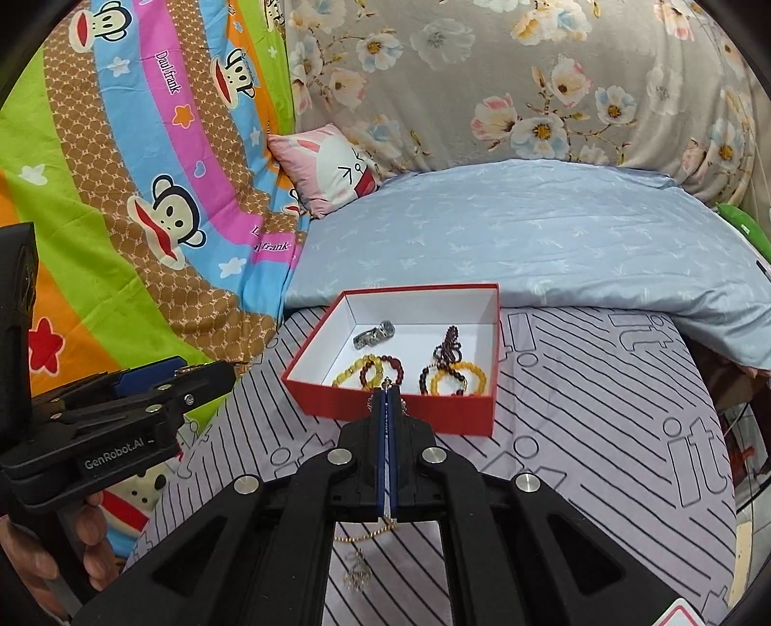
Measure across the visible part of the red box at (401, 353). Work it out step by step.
Real size: about 24.4 cm
Opposite edges: (301, 347), (498, 360)
Size in pixels = sqrt((498 - 301)^2 + (360 - 347)^2) = 197 px
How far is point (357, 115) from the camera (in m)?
0.948
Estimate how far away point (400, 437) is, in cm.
8.9
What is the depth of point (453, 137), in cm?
93.1
